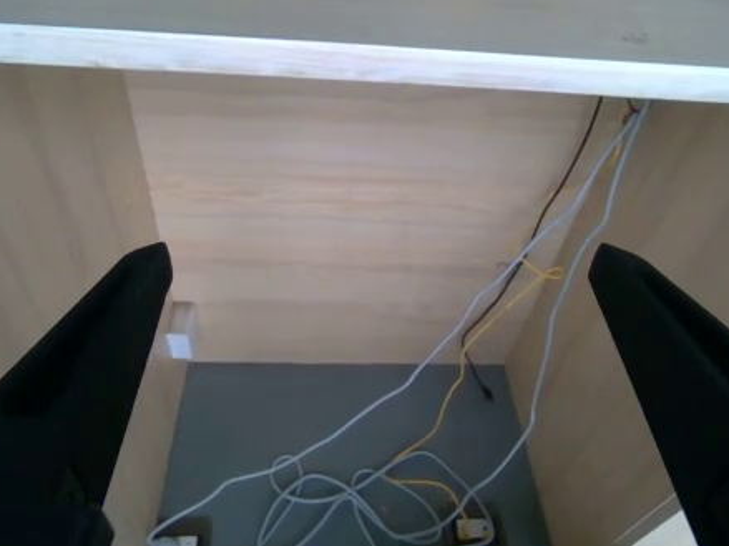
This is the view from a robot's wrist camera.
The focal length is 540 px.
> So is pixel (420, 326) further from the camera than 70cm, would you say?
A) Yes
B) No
A
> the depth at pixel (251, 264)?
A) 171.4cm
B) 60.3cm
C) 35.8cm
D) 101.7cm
D
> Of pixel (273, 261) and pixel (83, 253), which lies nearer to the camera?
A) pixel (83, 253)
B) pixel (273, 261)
A
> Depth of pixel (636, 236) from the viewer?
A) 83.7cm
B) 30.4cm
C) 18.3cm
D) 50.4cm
A
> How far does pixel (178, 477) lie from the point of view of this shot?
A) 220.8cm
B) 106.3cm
B
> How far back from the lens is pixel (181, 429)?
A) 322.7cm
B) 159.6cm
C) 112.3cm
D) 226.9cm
C
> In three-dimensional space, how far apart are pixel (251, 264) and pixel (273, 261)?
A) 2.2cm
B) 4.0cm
B
